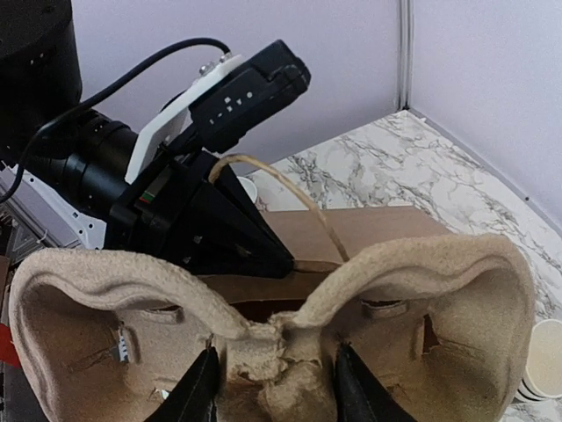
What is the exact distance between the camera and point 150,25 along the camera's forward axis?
1.469ft

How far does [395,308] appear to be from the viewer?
0.115 meters

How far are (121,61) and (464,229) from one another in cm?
70.3

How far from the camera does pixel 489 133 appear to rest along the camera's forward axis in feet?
1.793

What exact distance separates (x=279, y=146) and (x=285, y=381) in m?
0.709

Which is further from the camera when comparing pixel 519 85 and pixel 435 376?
pixel 519 85

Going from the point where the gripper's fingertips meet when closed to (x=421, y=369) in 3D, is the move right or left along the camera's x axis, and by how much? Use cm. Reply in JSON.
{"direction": "right", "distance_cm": 6.9}

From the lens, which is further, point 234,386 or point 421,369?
point 421,369

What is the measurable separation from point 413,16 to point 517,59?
29.6cm

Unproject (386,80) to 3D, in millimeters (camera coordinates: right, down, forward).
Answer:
(305, -345, 732)

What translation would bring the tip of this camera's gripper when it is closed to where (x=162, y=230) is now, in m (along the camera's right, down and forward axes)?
(-0.050, -0.042, 0.034)

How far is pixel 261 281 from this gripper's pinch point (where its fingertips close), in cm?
10.9

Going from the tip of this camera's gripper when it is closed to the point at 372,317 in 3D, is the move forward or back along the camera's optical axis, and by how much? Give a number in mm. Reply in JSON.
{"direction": "forward", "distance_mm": 19}

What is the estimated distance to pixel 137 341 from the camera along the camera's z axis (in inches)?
4.61

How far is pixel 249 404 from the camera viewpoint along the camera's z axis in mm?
74

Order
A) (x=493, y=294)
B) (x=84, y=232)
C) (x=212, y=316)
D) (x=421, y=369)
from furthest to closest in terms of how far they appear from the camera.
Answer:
(x=84, y=232) > (x=421, y=369) > (x=493, y=294) > (x=212, y=316)

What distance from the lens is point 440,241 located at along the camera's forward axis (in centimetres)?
8.0

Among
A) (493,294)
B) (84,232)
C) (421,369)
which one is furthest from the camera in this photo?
(84,232)

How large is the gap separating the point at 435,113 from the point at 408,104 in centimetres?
10.1

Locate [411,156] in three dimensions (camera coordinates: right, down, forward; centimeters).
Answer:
(30.9, -11.6, 62.9)

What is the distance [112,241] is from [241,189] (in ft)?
0.261

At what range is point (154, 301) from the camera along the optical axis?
0.081 m

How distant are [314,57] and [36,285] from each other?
676 millimetres

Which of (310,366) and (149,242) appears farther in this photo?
(149,242)

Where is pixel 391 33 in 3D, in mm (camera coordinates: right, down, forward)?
(294, -438, 637)

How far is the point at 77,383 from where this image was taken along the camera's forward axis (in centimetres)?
9.5

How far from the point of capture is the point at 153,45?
476 millimetres
